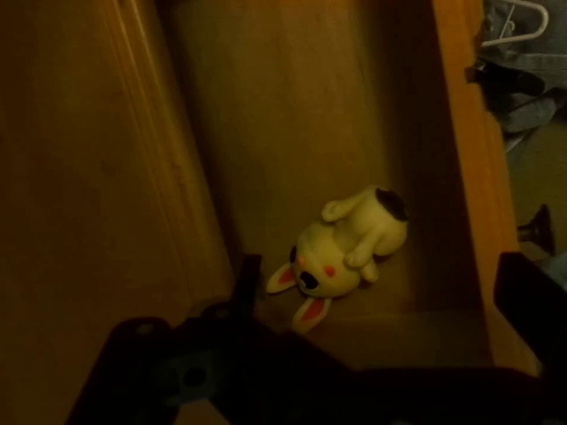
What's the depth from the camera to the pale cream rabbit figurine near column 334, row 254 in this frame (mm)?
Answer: 305mm
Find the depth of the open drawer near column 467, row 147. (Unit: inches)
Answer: 7in
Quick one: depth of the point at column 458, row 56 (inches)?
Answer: 7in
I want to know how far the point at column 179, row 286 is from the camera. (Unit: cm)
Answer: 22cm
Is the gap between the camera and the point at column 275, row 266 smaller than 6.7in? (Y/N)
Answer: N
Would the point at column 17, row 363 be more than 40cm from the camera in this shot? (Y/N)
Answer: N
